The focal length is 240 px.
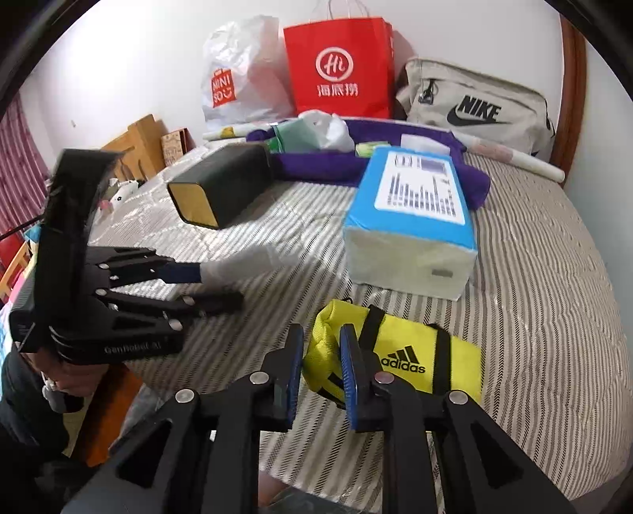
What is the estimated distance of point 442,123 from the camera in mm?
378

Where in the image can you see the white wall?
(119, 71)

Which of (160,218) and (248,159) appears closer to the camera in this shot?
(248,159)

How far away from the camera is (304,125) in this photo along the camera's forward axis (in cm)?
31.1

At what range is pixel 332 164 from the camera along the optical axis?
0.28m

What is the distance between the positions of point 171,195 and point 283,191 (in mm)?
148

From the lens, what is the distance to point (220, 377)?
14.7 cm

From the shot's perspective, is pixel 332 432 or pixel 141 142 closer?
pixel 332 432

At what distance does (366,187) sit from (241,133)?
1.610ft

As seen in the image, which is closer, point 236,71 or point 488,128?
point 488,128

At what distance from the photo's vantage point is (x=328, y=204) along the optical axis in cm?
27.2

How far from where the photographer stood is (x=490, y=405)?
0.11 meters

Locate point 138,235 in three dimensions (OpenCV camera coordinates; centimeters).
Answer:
(-27.3, -5.1, 28.7)

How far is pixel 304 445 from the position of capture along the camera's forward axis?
0.12 m

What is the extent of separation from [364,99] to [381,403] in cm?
55.8

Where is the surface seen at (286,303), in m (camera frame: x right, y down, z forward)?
(-0.027, 0.026, 0.186)

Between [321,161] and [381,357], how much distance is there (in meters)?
0.25

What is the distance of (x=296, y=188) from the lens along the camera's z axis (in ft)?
1.01
